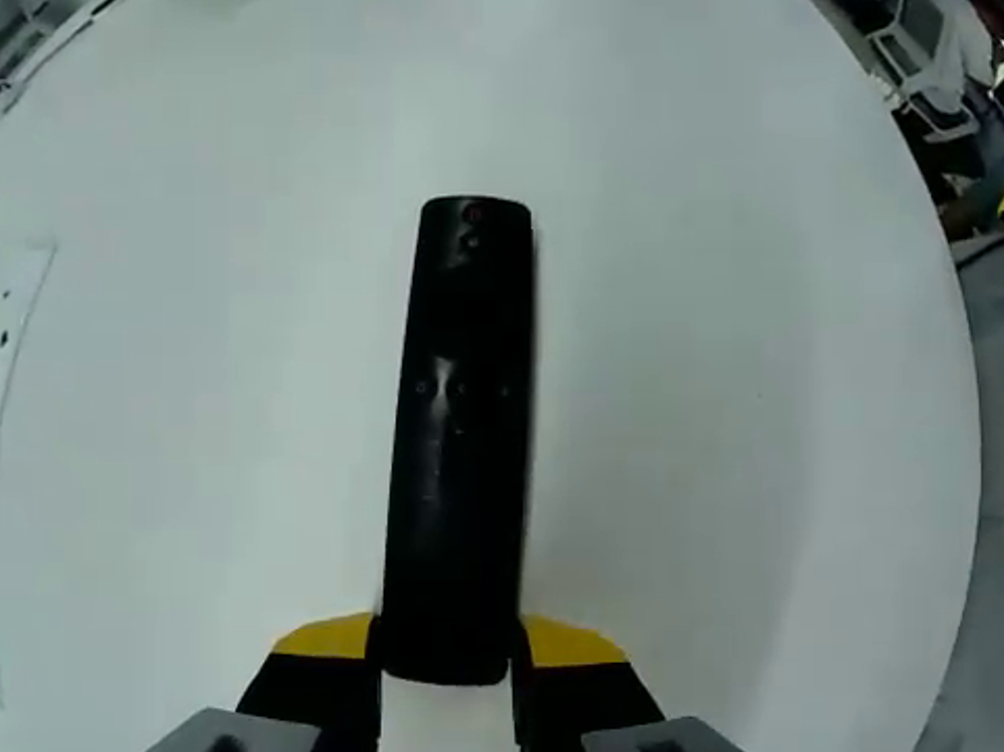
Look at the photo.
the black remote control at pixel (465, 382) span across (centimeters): 3.9
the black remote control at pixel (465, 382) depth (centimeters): 12.6
